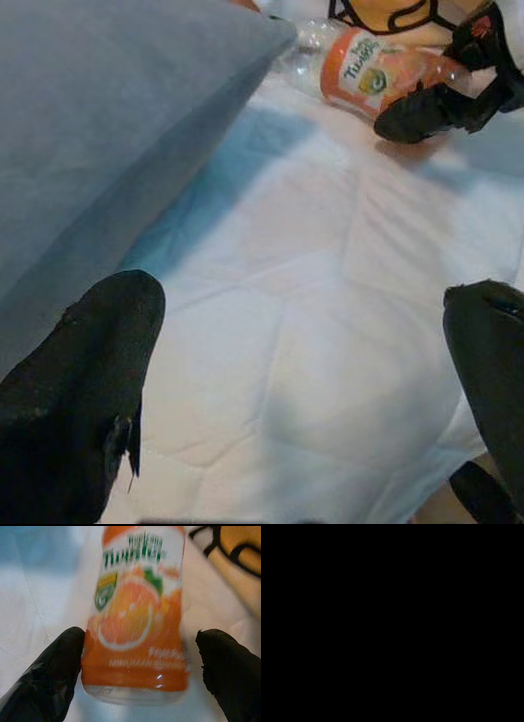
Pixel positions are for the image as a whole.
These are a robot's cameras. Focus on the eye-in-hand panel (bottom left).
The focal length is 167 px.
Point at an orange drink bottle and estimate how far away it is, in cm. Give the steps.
Position in the image: (136, 613)
Opposite edges: (91, 614), (181, 614)
Apparent size = 181 - 91 = 90 px
Physical size: about 4.6 cm
Distance from the camera = focal length * physical size / apparent size = 167 * 4.6 / 90 = 8.5 cm
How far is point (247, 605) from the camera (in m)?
0.13
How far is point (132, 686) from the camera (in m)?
0.07
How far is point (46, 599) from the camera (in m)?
0.13
